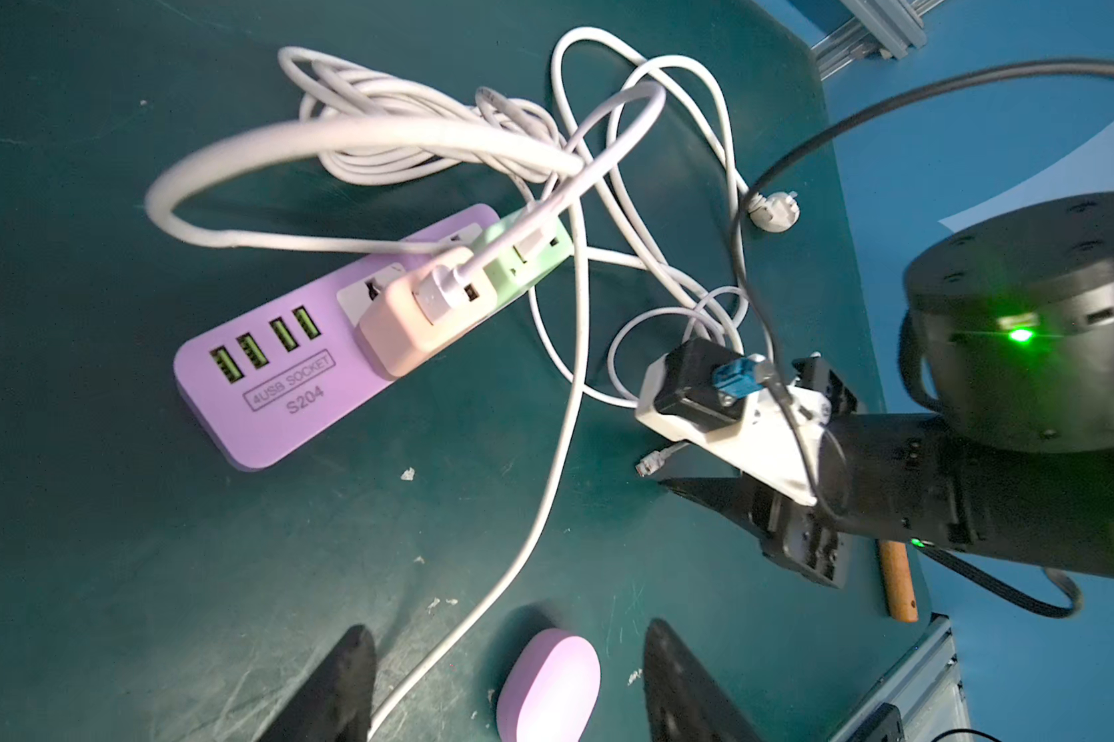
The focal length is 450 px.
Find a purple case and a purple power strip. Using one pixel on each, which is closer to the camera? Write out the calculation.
Purple case: at (549, 689), depth ≈ 21.7 cm
Purple power strip: at (293, 386), depth ≈ 16.5 cm
Depths: 16.5 < 21.7
Answer: purple power strip
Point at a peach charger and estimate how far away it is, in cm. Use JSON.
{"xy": [409, 331], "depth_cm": 14.9}
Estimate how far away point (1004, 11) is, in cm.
49.0
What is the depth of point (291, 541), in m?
0.185
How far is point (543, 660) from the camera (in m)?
0.220
